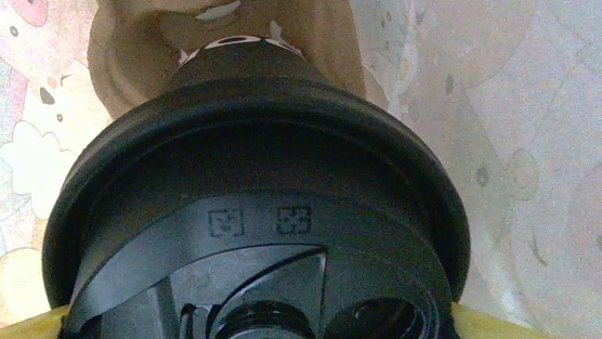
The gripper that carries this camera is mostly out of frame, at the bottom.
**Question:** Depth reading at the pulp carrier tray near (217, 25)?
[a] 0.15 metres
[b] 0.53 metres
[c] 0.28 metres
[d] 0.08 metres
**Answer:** a

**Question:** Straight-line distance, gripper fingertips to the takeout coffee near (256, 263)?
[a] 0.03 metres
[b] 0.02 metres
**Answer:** a

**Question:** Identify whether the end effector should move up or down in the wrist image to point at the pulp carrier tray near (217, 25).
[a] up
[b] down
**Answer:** a

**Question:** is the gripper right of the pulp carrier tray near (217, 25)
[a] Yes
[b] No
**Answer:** a

